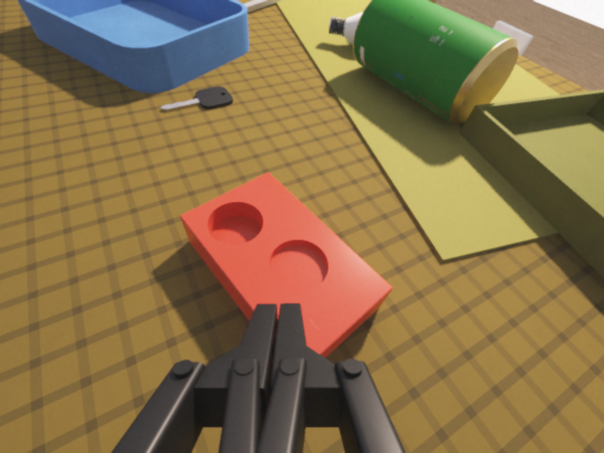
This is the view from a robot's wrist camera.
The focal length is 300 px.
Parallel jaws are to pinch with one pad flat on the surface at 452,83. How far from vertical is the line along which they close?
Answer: 80°
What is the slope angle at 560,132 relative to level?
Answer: 0°
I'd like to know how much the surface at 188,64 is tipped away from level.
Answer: 90°
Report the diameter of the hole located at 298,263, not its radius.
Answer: 0.027 m
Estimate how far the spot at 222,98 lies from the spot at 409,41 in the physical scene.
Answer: 0.156 m
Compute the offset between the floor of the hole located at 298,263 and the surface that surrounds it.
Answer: 0.005 m
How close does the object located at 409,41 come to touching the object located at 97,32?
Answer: 0.105 m
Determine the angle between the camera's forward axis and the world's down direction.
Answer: 38°
